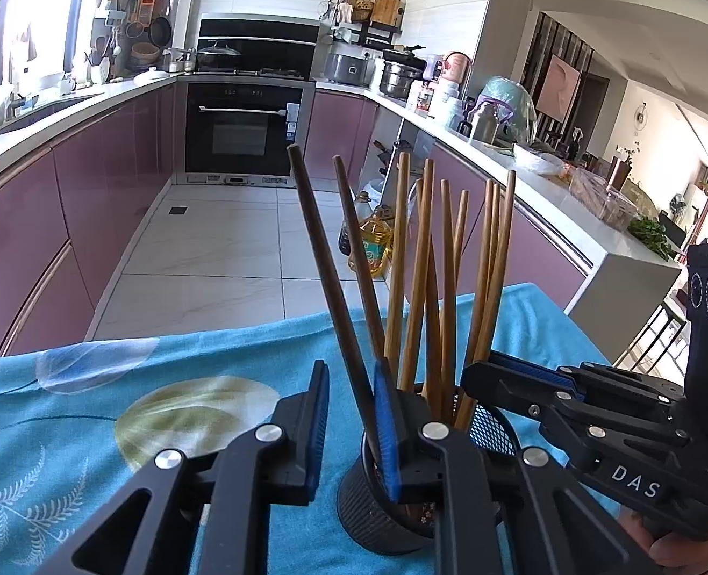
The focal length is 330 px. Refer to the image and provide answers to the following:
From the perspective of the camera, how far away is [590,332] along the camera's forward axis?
663mm

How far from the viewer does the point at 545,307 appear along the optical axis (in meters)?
0.44

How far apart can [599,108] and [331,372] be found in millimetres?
4751

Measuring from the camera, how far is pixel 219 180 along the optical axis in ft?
6.85

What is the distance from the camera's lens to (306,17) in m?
1.87

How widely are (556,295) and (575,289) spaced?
5.7cm

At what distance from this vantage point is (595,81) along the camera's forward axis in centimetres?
267.5

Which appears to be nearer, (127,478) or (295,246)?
(127,478)

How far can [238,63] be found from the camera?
71.01 inches

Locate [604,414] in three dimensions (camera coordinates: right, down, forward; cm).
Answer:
(9.8, 4.9, 9.4)

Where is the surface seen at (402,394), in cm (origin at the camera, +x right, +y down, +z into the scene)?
(1.6, 3.5, 10.4)

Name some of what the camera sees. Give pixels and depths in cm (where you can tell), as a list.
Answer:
- built-in oven (242,134): 192.6 cm
- black mesh holder (377,513)

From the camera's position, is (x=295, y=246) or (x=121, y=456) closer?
(x=121, y=456)

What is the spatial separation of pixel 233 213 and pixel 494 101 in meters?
1.53

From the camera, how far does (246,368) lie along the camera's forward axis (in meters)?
0.26

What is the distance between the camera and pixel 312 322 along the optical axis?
309 mm

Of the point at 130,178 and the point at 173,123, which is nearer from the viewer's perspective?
the point at 130,178

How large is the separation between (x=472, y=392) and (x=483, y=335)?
0.03m
